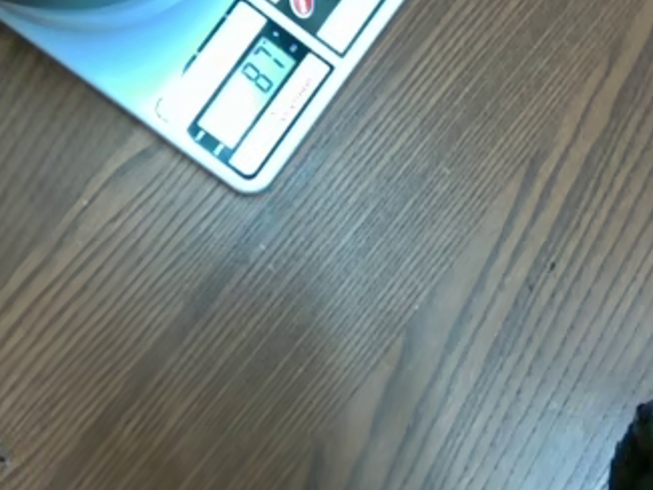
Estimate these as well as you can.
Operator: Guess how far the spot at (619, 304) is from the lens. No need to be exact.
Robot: 0.33 m
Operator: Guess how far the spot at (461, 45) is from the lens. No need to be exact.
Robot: 0.33 m
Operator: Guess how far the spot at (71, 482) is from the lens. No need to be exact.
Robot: 0.30 m
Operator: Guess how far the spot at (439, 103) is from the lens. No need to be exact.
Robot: 0.32 m
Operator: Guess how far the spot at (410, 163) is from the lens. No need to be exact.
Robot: 0.32 m
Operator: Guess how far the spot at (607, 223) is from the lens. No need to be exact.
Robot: 0.33 m
